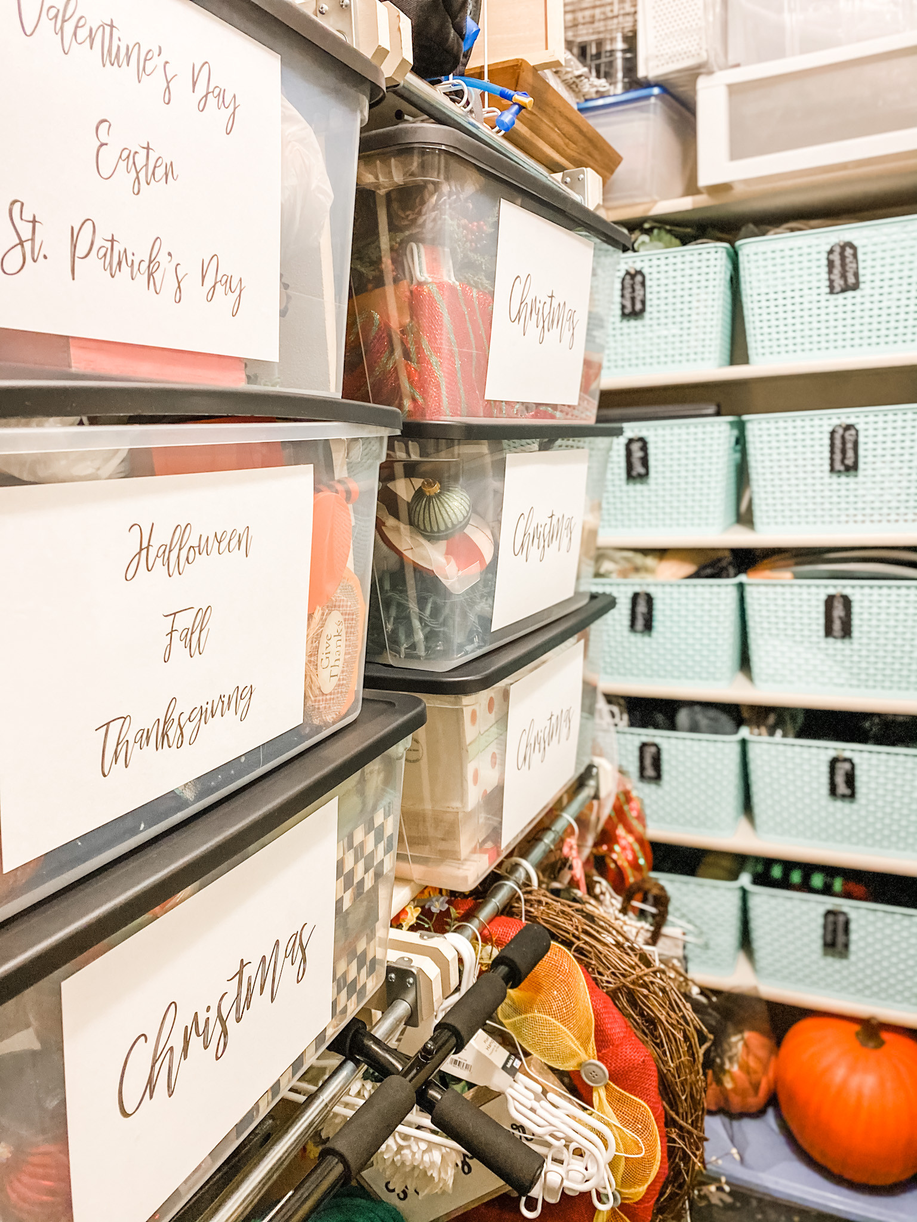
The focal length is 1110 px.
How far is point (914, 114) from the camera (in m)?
1.928
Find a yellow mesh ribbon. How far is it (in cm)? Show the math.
Position in the image: (568, 1048)
Edges: (533, 972), (648, 1187)
Size in the image = √((648 - 533)² + (1187 - 972)²) = 244 px
Physical size ≈ 28.0 cm
Distance from the camera = focal length × physical size / size in the image = 1110 × 28.0 / 244 = 127.4 cm
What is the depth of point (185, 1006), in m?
0.795
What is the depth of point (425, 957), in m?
1.108
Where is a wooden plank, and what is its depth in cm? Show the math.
Position in the image: (550, 123)
Edges: (489, 66), (608, 179)
Size in the image = √((608 - 489)² + (179 - 66)²) = 164 px
Physical size ≈ 21.3 cm
Distance from the camera = focal length × physical size / size in the image = 1110 × 21.3 / 164 = 144.2 cm
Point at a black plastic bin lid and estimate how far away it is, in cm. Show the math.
Position in the image: (499, 170)
Edges: (379, 129), (628, 234)
Size in the image = √((628 - 379)² + (234 - 129)²) = 270 px
Physical size ≈ 26.5 cm
Distance from the camera = focal length × physical size / size in the image = 1110 × 26.5 / 270 = 108.9 cm
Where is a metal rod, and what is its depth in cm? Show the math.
Position in the image: (531, 857)
Edges: (464, 936), (597, 772)
Size in the image = √((597 - 464)² + (936 - 772)²) = 211 px
Physical size ≈ 27.3 cm
Distance from the camera = focal length × physical size / size in the image = 1110 × 27.3 / 211 = 143.6 cm
